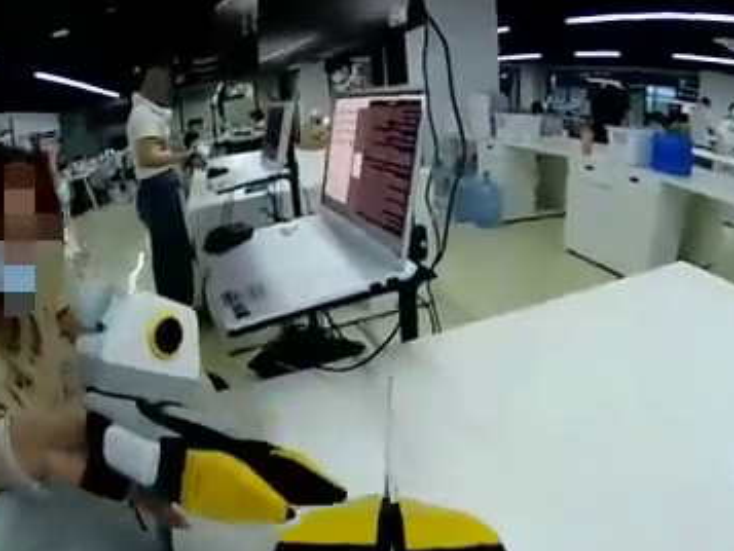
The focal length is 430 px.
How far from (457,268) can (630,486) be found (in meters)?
2.518

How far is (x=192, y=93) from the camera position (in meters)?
5.039

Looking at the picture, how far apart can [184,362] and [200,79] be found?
5.894 metres

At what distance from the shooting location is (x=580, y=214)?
8.938ft

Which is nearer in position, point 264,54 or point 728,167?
point 264,54

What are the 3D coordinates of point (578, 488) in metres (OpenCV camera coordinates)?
(0.215, 0.215, 0.365)

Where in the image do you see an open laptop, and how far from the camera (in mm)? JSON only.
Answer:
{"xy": [369, 167], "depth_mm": 656}

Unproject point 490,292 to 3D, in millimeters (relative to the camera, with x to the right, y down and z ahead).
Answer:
(721, 97, 2468)

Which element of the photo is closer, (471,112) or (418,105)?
(418,105)

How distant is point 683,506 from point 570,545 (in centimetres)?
14.0

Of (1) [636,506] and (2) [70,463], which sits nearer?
(2) [70,463]

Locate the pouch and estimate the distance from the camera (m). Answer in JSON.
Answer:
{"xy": [389, 434], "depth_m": 0.476}

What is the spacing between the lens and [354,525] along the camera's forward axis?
8.6cm

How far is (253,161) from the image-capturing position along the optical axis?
1816 millimetres

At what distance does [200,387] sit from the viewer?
25.7 cm

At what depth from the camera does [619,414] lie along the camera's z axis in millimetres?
454

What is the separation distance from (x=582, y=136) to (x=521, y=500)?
306.5cm

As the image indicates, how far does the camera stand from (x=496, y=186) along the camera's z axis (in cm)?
336.7

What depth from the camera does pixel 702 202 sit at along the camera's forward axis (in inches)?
90.08
